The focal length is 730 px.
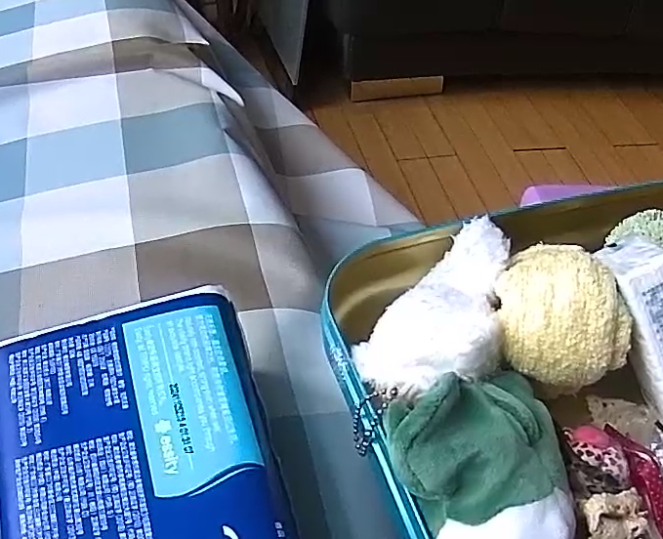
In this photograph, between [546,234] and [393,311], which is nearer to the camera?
[393,311]

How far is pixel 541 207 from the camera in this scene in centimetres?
34.8

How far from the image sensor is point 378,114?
1130mm

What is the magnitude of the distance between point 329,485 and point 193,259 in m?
0.14

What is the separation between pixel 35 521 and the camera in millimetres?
204

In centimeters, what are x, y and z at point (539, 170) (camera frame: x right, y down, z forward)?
(31.0, -15.4, 105.1)

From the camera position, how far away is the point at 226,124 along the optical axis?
0.45 m

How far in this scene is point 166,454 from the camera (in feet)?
0.73

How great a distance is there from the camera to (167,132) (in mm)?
443

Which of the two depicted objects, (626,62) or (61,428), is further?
(626,62)

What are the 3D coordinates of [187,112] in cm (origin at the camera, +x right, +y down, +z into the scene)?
(-8.8, -10.3, 45.6)

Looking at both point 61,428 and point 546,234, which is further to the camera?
point 546,234

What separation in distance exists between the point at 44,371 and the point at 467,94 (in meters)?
1.04

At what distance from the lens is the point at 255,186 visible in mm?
407

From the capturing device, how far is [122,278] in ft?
1.17

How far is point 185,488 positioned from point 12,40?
0.48 meters

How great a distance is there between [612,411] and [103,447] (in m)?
0.21
